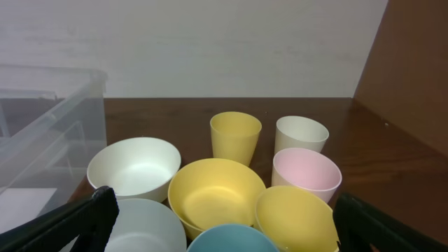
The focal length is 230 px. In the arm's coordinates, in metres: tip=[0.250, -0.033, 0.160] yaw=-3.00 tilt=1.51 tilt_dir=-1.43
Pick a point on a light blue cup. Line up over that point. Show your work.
Light blue cup: at (234, 240)
Going straight down, the gripper lands: below the image
Offset right in the image: about 0.012 m
Offset up in the image: about 0.059 m
Image right, in the arm's axes = (cos(yaw), sin(yaw)) = (cos(-3.00), sin(-3.00)) = (-0.990, -0.141)
Image up, in the arm's axes = (-sin(yaw), cos(yaw)) = (0.141, -0.990)
Move = offset right * image right + offset up * image up = 0.012 * (-0.990, -0.141) + 0.059 * (0.141, -0.990) = (-0.004, -0.060) m
Goal = tip + move = (0.250, -0.033) + (-0.004, -0.060) = (0.246, -0.093) m
Length of the move = sqrt((-0.004)^2 + (-0.060)^2) = 0.060 m
Lined up already (within 0.02 m)? 0.060 >= 0.02, so no
